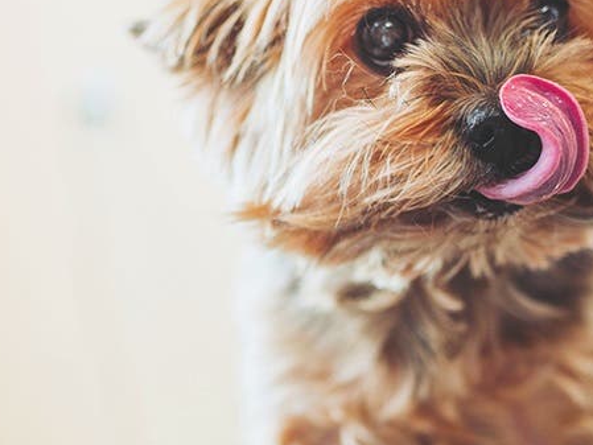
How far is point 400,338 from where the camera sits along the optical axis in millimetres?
415

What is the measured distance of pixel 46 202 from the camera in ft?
4.92

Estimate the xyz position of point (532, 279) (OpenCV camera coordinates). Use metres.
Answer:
(0.08, 0.02, 0.41)

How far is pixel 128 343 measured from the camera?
4.12 feet

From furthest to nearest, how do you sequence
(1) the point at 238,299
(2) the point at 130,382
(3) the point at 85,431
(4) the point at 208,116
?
1. (3) the point at 85,431
2. (2) the point at 130,382
3. (1) the point at 238,299
4. (4) the point at 208,116

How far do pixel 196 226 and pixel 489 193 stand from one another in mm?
488

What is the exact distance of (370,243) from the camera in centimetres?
35

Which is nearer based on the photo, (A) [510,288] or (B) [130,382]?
(A) [510,288]

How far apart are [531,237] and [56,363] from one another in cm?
129

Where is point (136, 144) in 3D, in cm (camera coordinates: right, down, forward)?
(-14, -7, 99)

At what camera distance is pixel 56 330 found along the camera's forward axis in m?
1.53

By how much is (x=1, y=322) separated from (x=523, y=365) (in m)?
1.40

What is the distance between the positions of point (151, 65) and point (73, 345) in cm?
97

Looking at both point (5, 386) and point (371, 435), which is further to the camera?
point (5, 386)

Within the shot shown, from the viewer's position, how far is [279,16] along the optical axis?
36 centimetres

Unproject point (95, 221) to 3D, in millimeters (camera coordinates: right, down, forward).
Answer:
(-227, -2, 1299)

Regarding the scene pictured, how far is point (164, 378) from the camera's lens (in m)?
1.08

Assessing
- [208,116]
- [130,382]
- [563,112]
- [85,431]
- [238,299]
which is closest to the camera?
[563,112]

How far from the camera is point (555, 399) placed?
0.41 metres

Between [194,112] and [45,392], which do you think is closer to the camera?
[194,112]

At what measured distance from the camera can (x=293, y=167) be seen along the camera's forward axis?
0.35 m

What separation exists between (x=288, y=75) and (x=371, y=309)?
101mm

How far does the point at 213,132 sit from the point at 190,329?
0.60 metres
